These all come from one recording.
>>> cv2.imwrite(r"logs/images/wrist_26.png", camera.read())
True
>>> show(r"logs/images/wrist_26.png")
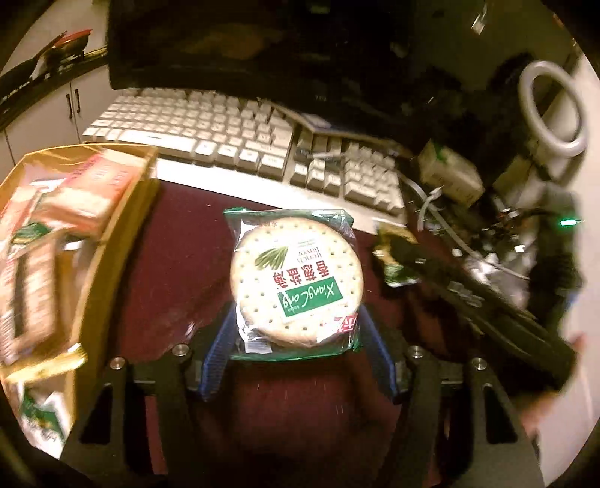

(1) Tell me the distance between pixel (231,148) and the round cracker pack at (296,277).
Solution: around 16 centimeters
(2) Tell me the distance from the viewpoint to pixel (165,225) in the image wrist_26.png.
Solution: around 17 centimeters
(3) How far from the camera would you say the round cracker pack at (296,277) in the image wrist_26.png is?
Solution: around 11 centimeters
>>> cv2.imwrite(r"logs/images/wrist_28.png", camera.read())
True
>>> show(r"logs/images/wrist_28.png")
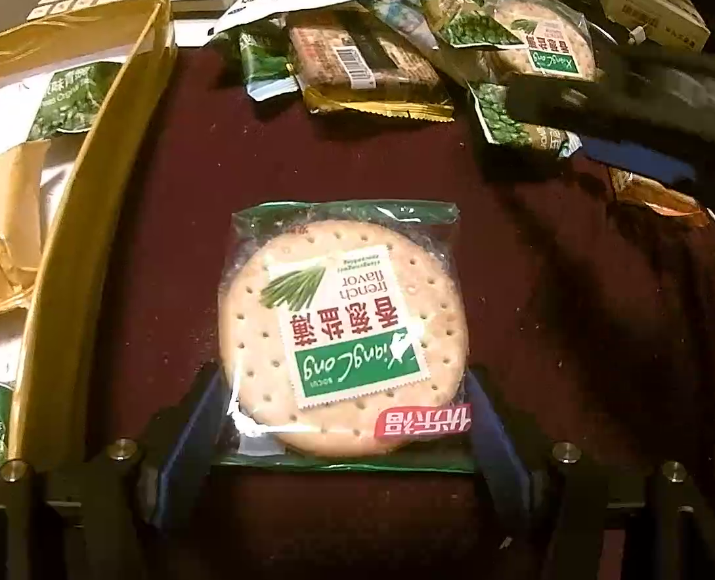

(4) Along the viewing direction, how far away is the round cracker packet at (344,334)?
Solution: around 10 centimeters
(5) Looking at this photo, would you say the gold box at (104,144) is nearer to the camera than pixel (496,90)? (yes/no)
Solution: yes
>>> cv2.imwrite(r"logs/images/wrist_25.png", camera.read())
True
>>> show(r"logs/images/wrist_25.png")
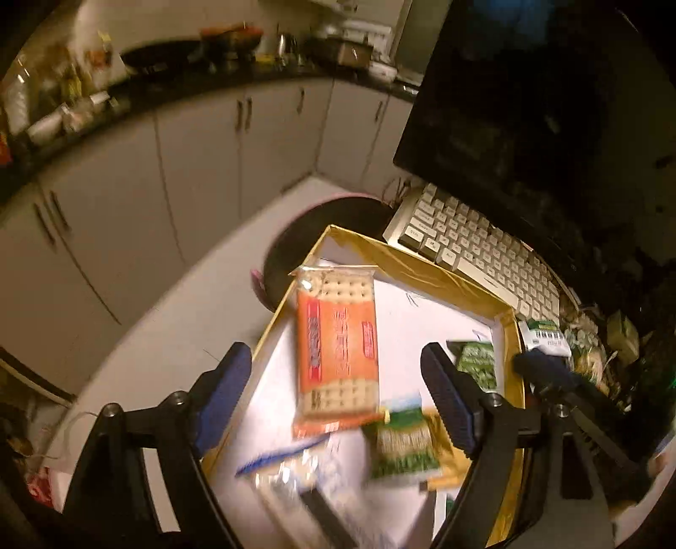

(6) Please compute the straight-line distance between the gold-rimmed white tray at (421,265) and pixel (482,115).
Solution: around 21 centimeters
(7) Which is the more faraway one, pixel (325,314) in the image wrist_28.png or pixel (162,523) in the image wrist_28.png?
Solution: pixel (325,314) in the image wrist_28.png
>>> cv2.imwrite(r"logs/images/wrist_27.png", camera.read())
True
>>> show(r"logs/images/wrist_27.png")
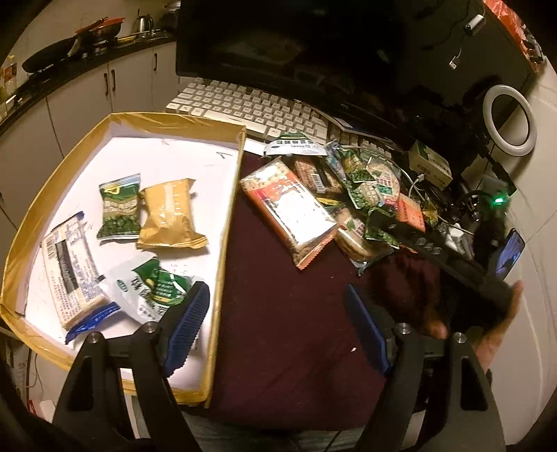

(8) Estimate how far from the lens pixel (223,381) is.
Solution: around 13 centimeters
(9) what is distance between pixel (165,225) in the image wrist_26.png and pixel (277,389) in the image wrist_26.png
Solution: around 15 centimeters
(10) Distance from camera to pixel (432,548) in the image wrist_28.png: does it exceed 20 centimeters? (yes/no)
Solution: no
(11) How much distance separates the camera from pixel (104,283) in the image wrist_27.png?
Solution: around 11 centimeters
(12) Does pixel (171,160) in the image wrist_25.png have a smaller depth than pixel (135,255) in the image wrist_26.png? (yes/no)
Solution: no
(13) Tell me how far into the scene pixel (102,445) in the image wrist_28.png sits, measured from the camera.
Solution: around 10 centimeters
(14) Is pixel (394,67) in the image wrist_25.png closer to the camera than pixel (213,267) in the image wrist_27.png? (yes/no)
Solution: no
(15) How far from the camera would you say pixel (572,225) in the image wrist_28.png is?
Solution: around 16 centimeters
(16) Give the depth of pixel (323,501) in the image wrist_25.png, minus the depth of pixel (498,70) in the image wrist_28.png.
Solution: -6 centimeters
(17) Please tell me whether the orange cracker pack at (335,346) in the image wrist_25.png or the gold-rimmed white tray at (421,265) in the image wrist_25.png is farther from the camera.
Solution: the gold-rimmed white tray
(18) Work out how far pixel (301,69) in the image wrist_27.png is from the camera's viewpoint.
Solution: around 30 centimeters
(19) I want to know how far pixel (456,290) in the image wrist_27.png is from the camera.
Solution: around 12 centimeters
